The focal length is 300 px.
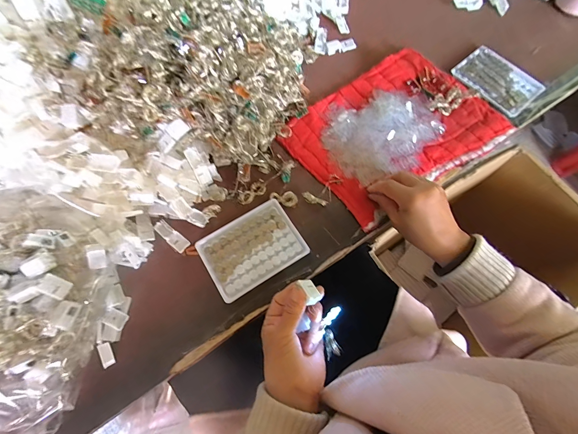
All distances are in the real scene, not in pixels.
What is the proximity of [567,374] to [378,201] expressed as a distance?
0.844 feet

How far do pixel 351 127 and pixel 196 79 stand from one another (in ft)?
0.79

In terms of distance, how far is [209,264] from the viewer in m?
0.40

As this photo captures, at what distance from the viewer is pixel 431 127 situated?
480 millimetres

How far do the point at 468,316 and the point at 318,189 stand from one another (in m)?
0.26

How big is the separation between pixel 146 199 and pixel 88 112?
0.382ft

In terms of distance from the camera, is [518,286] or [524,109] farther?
[524,109]

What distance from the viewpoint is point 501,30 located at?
0.59 metres

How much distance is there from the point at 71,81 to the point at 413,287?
64.7cm

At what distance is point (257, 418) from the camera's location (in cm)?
30.7

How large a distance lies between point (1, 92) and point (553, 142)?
1872mm

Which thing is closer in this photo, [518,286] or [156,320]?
[518,286]

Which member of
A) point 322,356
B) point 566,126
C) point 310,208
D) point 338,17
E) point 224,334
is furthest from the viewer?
point 566,126

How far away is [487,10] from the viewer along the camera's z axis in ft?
1.95

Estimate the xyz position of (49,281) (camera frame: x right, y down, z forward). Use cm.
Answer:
(-24.9, 6.7, 31.3)

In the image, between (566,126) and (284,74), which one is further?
(566,126)

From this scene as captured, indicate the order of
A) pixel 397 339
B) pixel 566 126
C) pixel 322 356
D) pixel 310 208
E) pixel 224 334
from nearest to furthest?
pixel 322 356
pixel 224 334
pixel 310 208
pixel 397 339
pixel 566 126

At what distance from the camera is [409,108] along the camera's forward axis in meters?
0.49

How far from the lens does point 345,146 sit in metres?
0.47

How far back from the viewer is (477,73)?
1.732 feet

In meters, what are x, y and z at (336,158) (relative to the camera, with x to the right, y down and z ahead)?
(0.072, -0.090, 0.462)

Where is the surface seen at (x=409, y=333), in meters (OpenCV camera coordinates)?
(0.193, 0.187, 0.484)

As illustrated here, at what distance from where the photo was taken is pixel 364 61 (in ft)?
1.80
